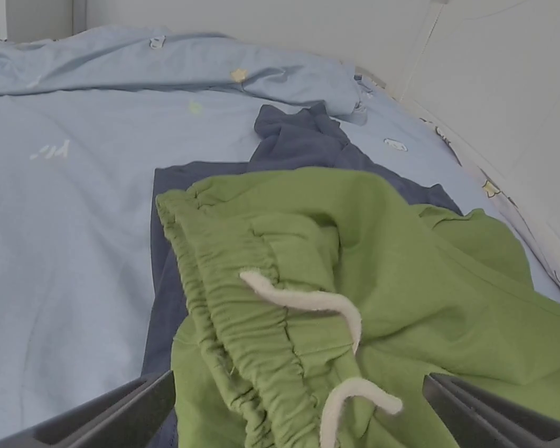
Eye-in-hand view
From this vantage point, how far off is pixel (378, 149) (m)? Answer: 0.456 m from the camera.
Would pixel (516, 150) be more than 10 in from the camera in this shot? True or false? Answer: True.
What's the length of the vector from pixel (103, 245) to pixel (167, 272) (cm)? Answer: Just about 6.0 cm.
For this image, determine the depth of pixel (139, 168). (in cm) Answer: The camera is 26.6 cm from pixel (139, 168).
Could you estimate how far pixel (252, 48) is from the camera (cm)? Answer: Pixel (252, 48) sits about 53.1 cm away.
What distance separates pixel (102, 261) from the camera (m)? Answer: Around 0.176 m.
